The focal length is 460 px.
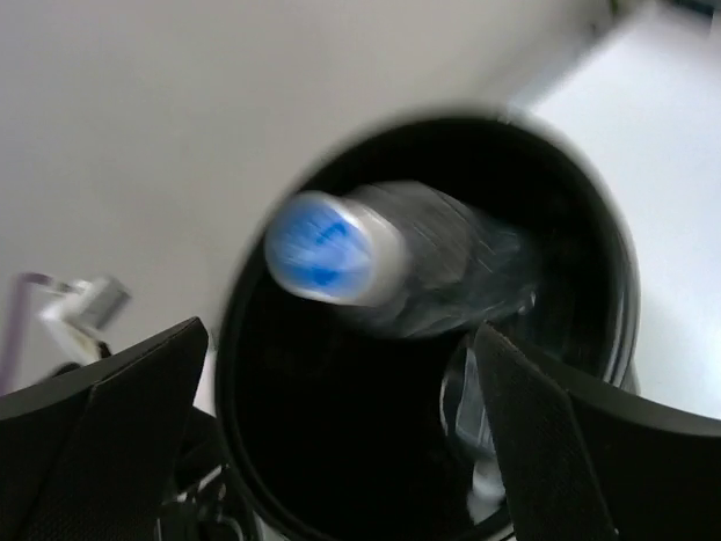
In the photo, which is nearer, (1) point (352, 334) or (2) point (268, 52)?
(1) point (352, 334)

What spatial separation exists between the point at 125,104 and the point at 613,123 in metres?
0.516

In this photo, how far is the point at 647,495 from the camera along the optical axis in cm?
6.1

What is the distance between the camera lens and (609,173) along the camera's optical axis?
47.0 cm

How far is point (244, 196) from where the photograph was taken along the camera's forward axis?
59.7 centimetres

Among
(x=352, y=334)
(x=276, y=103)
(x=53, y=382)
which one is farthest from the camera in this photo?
(x=276, y=103)

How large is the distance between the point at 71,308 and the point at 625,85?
0.573 m

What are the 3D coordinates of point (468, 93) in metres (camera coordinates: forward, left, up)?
(0.617, -0.147, 0.240)

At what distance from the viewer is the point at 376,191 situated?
12.04 inches

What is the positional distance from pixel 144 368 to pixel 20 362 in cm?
70.8

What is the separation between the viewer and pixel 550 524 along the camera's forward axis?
0.092 metres

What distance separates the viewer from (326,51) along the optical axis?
1.667 feet

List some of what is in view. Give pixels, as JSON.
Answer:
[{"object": "dark-labelled bottle", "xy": [468, 412]}]

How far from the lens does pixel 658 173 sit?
44.0 cm

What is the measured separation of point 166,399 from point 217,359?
17.4cm

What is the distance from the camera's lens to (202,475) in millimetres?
326

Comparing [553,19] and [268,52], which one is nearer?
[268,52]

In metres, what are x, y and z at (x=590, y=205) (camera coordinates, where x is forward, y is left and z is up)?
(0.184, -0.093, 0.026)
